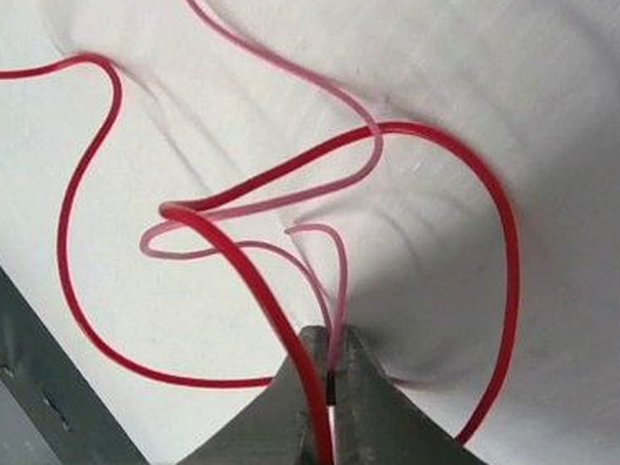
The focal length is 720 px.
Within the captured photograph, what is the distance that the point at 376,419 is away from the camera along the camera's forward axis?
92 mm

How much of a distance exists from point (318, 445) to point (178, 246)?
112 millimetres

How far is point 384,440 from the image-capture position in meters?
0.084

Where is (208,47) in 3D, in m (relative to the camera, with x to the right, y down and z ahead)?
(-0.020, -0.036, 0.143)

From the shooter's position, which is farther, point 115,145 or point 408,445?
point 115,145

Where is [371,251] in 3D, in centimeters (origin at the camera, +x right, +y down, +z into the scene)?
(1.2, 0.4, 13.5)

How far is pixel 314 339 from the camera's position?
0.429ft

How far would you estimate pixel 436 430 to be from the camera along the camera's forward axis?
8.8 cm

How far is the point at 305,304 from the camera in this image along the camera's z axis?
0.515 feet

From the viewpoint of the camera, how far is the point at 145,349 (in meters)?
0.236

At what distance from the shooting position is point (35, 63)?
19.8cm

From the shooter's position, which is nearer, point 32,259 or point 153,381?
point 153,381

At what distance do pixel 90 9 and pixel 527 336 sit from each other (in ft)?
0.392

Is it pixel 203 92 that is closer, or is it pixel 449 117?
pixel 449 117

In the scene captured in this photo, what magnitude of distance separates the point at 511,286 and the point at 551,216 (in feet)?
0.050

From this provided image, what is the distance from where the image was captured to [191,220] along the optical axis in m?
0.172

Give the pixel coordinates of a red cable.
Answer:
(507, 248)

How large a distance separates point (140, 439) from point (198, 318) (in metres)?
0.108
